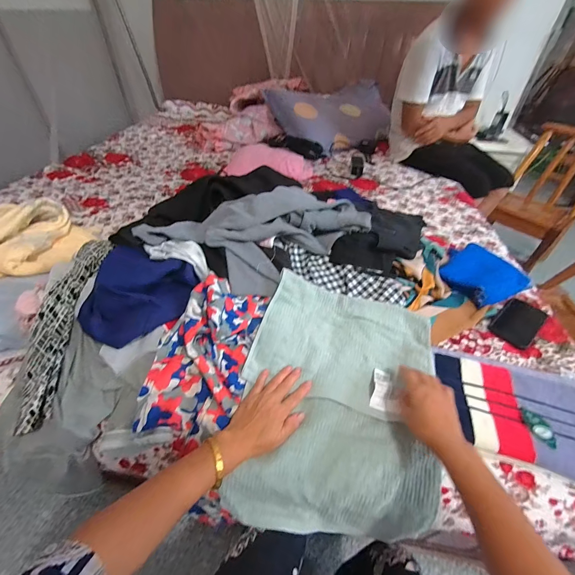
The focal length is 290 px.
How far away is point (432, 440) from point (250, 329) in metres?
0.34

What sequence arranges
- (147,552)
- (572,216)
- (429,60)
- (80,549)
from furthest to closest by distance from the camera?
(572,216)
(429,60)
(147,552)
(80,549)

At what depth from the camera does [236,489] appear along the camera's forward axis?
17.20 inches

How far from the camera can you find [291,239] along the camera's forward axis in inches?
27.28

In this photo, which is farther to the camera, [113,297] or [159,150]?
[159,150]

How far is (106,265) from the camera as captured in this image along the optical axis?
50.8 cm

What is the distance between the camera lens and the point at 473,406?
0.48 meters

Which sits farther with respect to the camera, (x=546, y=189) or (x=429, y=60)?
(x=546, y=189)

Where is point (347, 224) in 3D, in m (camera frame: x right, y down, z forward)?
(0.143, -0.151, 0.702)

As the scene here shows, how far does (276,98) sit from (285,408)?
1498mm

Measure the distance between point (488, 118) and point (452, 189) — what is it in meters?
0.92

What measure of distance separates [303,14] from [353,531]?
199.3 centimetres

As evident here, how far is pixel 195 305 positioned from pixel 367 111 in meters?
1.51

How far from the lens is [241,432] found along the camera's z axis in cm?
42.7

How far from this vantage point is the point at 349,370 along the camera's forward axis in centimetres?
53.1

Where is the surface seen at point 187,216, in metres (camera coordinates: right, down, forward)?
(-0.244, -0.174, 0.717)

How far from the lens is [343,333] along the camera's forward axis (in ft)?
1.90

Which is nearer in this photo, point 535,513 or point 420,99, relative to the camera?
point 535,513

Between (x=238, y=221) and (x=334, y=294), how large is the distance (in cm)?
26.2

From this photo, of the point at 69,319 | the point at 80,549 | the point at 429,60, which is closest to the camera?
the point at 80,549

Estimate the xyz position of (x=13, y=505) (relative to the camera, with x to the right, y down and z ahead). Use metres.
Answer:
(-0.719, 0.570, 0.772)

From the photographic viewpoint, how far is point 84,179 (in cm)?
112.5

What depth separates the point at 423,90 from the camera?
118.4cm
